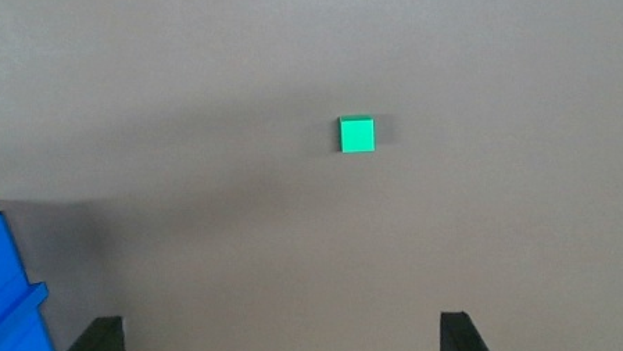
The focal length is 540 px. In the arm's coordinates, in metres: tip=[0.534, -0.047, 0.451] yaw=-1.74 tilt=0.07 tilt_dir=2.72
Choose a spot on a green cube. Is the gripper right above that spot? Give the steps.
Green cube: pixel (358, 132)
Spot straight below the gripper: (311, 107)
Offset right in the image ≈ 0.052 m
Offset up in the image ≈ -0.023 m
Image right, in the arm's axes = (cos(yaw), sin(yaw)) = (cos(-1.74), sin(-1.74)) = (-0.168, -0.986)
Image up, in the arm's axes = (-sin(yaw), cos(yaw)) = (0.986, -0.168)
Move = offset right * image right + offset up * image up = 0.052 * (-0.168, -0.986) + (-0.023) * (0.986, -0.168) = (-0.031, -0.047) m
New position = tip + move = (0.534, -0.047) + (-0.031, -0.047) = (0.503, -0.094) m
Length of the move = sqrt((-0.031)^2 + (-0.047)^2) = 0.056 m
Lined up (within 0.02 m)? 0.056 >= 0.02, so no
